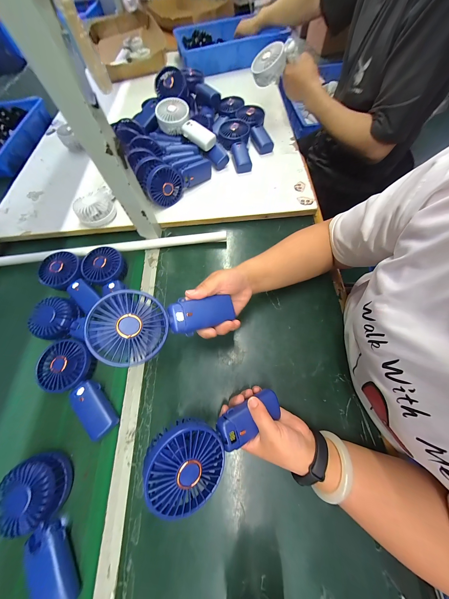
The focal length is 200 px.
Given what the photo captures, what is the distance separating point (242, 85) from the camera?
2.551 ft

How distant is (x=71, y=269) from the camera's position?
431 mm

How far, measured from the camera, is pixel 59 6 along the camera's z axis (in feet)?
0.643

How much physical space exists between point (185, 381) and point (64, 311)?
0.905 feet

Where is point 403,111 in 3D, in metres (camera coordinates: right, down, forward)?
(0.398, -0.418, 0.435)

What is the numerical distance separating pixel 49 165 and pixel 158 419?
771 millimetres

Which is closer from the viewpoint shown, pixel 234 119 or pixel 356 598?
pixel 356 598

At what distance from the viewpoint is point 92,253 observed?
1.423ft

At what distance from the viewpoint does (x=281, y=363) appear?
1.166 feet

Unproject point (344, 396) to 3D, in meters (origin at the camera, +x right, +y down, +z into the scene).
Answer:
(0.203, 0.164, 0.332)

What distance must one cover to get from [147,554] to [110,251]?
19.82 inches

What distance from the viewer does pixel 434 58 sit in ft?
1.274

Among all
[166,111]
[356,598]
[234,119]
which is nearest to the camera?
[356,598]

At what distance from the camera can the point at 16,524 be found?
258 mm

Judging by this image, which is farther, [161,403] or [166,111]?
[166,111]

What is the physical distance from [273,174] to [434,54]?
1.143 ft

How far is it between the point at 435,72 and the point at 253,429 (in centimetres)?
75.4

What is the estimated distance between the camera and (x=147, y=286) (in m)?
0.436

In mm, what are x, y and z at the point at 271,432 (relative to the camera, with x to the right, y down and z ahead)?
(58, 165, 242)

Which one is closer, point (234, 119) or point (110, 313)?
point (110, 313)

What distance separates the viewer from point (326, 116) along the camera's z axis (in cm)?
52.1

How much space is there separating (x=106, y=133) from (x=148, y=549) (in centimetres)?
57.6

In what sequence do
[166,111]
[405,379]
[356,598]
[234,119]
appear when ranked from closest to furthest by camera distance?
[405,379] → [356,598] → [166,111] → [234,119]
